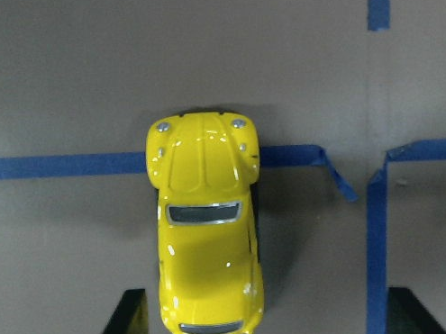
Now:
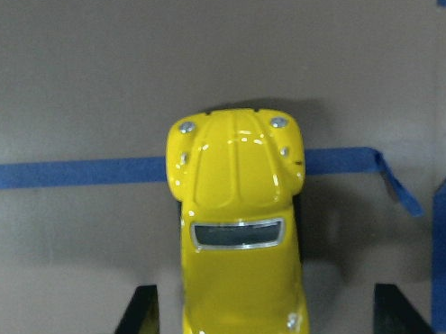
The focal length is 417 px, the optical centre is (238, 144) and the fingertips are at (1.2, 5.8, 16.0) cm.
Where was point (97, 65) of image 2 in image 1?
[87, 73]
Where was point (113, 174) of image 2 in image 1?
[100, 166]
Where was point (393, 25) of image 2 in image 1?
[332, 45]
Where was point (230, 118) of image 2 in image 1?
[199, 119]
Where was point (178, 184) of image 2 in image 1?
[156, 174]
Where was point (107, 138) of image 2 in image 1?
[95, 136]
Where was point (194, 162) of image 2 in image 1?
[169, 156]
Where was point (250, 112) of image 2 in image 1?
[215, 114]
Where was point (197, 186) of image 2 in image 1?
[171, 176]
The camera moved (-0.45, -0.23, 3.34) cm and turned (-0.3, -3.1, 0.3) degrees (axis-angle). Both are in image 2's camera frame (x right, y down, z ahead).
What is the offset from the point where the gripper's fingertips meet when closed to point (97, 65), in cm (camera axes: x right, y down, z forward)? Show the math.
Match in image 1: (87, 73)
Lens distortion: small, but there's too little parallax to triangulate reliably
Estimated depth ≈ 16.1 cm
Right of the camera = (x - centre x) × depth / focal length = (97 - 238) × 16.1 / 417 = -5.4 cm
Down from the camera = (y - centre y) × depth / focal length = (65 - 144) × 16.1 / 417 = -3.1 cm
Offset = (right, down, depth) - fingertips = (-5.4, -3.1, 16.1) - (1.2, 5.8, 16.0) = (-6.6, -8.9, 0.1) cm
Between the fingers? no
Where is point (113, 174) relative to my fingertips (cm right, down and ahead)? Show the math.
Match in image 1: (100, 166)
Lens distortion: small
With the camera's turn undone = (100, 166) rotated by (0.3, 3.1, -0.3) degrees = (125, 164)
Disparity in x = 125 - 113 = 12 px
Pixels from centre = 125 - 238 = -113 px
Depth = (focal length × move right - pixels from centre × move ahead) / disparity = (417 × (-0.45) - (-113) × 3.34) / 12 = (-187.65 - (-377.42)) / 12 = 189.77 / 12 = 15.8 cm
Right of the camera = (x - centre x) × depth / focal length = (113 - 238) × 15.8 / 417 = -4.7 cm
Down from the camera = (y - centre y) × depth / focal length = (174 - 144) × 15.8 / 417 = 1.1 cm
Offset = (right, down, depth) - fingertips = (-4.7, 1.1, 15.8) - (1.2, 5.8, 16.0) = (-5.9, -4.7, -0.2) cm
Between the fingers? no
